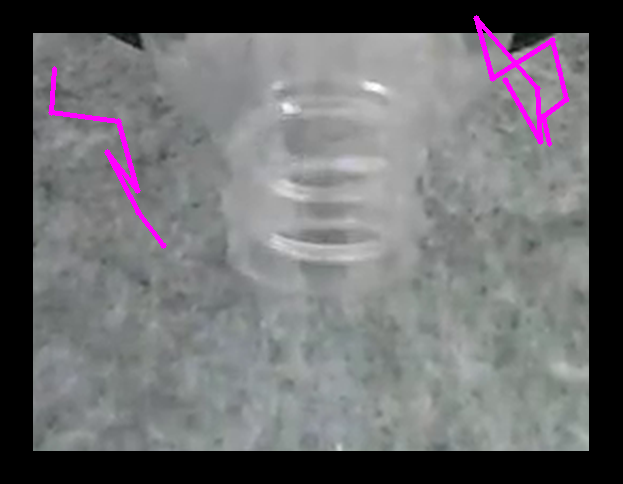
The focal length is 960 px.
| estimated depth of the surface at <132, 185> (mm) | 123 |
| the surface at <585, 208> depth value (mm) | 124 |
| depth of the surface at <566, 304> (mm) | 120 |
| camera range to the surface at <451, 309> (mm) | 119 |
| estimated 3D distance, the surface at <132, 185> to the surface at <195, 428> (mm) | 32 |
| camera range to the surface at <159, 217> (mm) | 121 |
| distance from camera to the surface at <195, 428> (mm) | 112 |
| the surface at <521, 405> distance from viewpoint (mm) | 115 |
